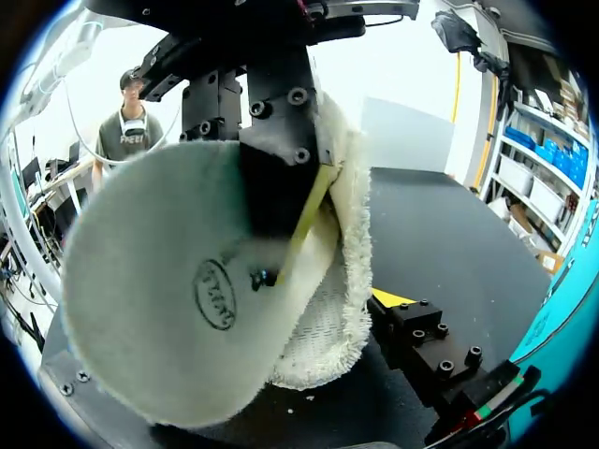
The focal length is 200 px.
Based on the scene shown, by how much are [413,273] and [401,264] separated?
0.01m

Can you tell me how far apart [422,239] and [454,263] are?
0.05 metres

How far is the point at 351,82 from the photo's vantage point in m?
1.26

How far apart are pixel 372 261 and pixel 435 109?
7.042 feet

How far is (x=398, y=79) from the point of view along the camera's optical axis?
1.25m

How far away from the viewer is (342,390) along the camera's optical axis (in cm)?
7.7

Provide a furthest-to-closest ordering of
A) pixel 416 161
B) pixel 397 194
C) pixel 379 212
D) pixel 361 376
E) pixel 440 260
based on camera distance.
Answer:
pixel 416 161, pixel 397 194, pixel 379 212, pixel 440 260, pixel 361 376

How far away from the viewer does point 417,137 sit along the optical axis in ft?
1.14

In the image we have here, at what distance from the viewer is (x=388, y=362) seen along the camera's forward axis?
6.6cm

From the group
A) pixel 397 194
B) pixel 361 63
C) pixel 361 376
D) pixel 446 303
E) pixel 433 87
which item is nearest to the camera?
pixel 361 376

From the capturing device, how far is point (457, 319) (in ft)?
0.34

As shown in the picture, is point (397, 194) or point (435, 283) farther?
point (397, 194)

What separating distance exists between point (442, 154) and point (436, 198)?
21.0 centimetres

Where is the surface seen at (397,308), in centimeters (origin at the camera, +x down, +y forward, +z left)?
(3.6, 7.2, -4.1)

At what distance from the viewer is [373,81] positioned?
1264mm

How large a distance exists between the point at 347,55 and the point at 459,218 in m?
1.59

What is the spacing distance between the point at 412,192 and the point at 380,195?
2.97 inches

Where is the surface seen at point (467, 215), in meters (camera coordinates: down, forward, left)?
(-0.012, 0.239, -0.273)

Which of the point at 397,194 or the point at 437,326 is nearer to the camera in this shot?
the point at 437,326

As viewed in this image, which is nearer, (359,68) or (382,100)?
(382,100)

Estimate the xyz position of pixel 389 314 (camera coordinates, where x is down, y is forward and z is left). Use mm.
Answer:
(39, 71, -38)

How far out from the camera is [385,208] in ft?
0.78

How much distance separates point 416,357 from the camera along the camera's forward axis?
4.9 centimetres
